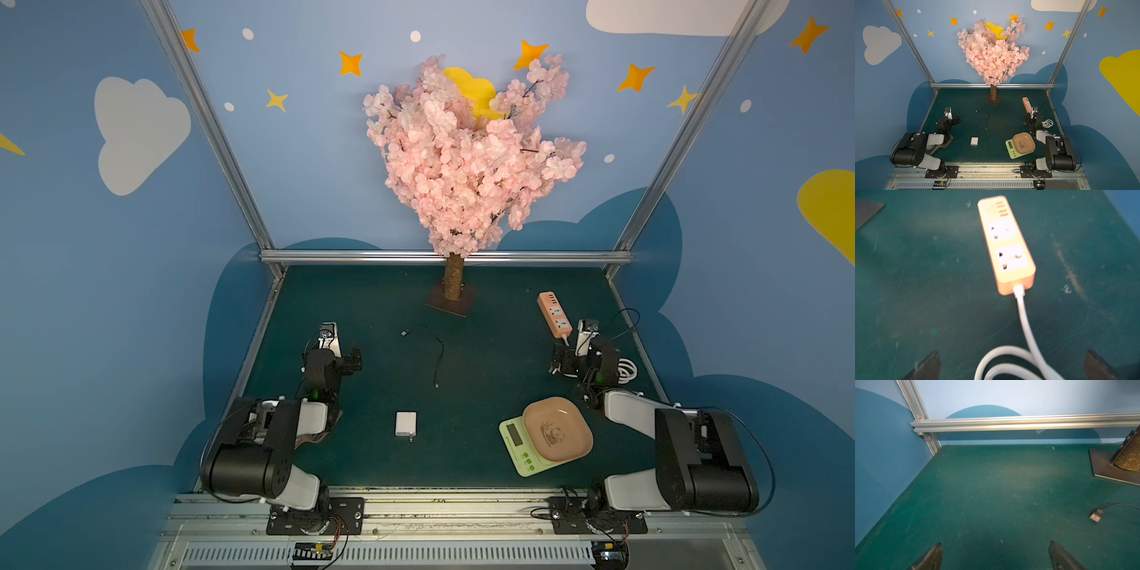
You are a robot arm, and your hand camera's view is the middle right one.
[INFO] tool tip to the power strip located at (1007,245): 0.145 m.
